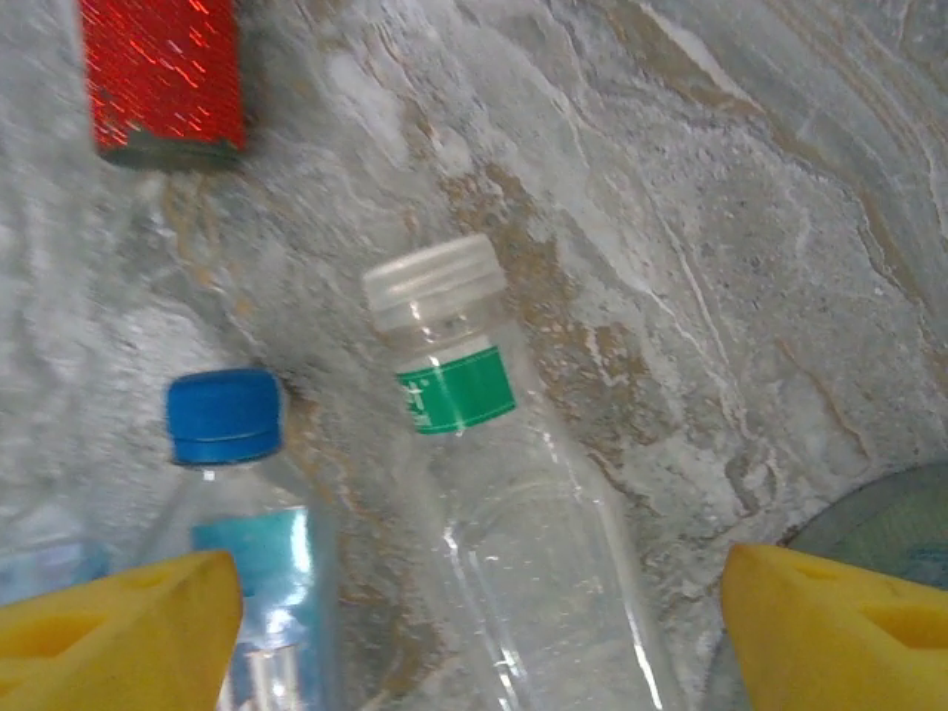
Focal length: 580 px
Input: If you use the green label at (462, 393) as a reference, is the blue label at (282, 665) on the left or the right in the photo?
Output: left
Input: In this gripper-camera view, which is farther from the fingertips: the white cap at (425, 285) or the blue-capped Fiji bottle at (242, 502)?
Output: the blue-capped Fiji bottle
Input: Does moving the gripper forward 1 in result in the fingertips passing the green label at (462, 393)? (Y/N)
Output: N
Input: The blue-capped Fiji bottle at (242, 502) doesn't move. Which direction in the frame, up or down, does the green label at (462, 393) have to travel to reach it?
Output: down
Input: Considering only down and up in the image, which one brings the gripper closer to the blue label at (282, 665)?
Output: down
Input: Suppose the gripper extends 2 in forward. Do the fingertips end up beyond the point level with the blue label at (282, 665)? (Y/N)
Output: N
